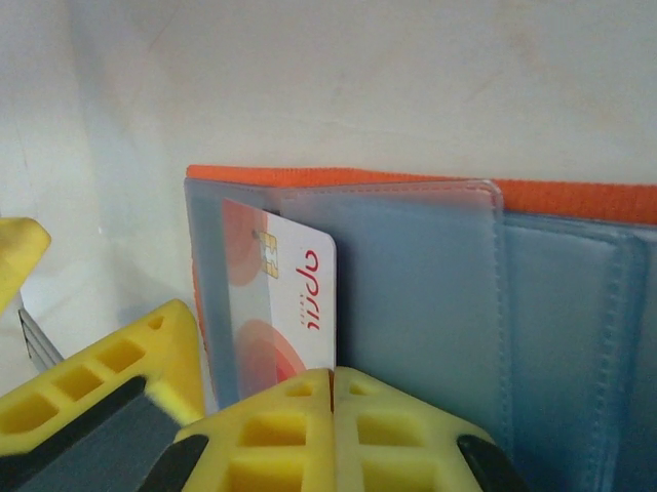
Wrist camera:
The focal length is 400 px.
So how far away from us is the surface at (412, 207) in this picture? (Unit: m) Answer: 0.080 m
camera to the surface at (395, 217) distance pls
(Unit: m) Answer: 0.083 m
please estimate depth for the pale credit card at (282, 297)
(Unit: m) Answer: 0.108 m
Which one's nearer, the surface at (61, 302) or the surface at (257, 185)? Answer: the surface at (257, 185)
